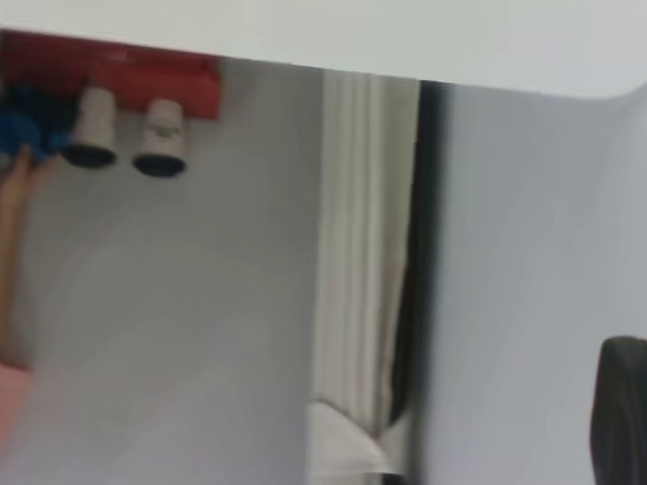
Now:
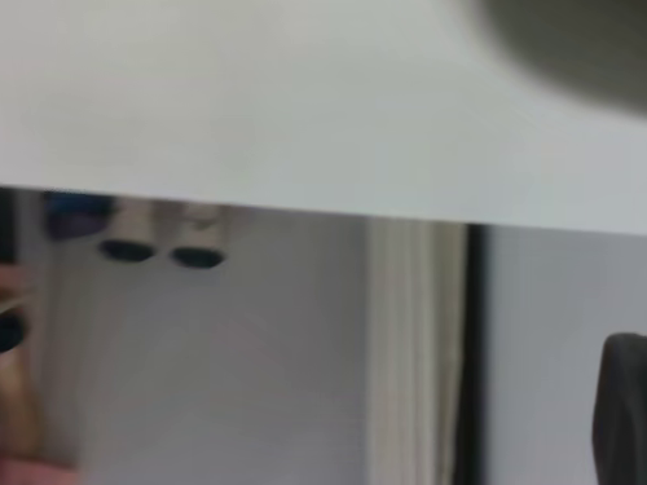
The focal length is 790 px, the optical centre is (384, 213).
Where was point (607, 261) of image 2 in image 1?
[556, 145]
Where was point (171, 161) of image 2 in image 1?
out of view
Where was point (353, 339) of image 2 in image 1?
[312, 250]
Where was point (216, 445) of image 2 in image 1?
[175, 348]
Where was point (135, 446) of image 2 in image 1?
[94, 347]
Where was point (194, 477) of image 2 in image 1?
[153, 378]
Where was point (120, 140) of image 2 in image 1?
out of view
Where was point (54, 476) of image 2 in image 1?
[14, 374]
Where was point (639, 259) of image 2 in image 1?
[585, 136]
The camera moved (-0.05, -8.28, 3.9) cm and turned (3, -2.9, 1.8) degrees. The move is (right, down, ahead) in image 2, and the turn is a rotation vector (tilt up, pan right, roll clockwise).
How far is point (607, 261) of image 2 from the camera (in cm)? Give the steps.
Same point in image 1: (556, 145)
Lens distortion: small
With the camera's turn undone = (556, 145) rotated by (-3, 2.9, -1.8) degrees = (596, 180)
Parallax in y = 180 - 261 = -81 px
Pixels from centre = 180 - 213 = -33 px
Depth = (focal length * move down - pixels from centre * move ahead) / parallax = (790 * (-8.28) - (-33) * 3.9) / (-81) = (-6541.2 - (-128.7)) / (-81) = -6412.5 / (-81) = 79.2 cm
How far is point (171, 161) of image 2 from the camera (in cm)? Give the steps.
Same point in image 1: out of view, so can't triangulate
Estimated depth ~ 47.7 cm
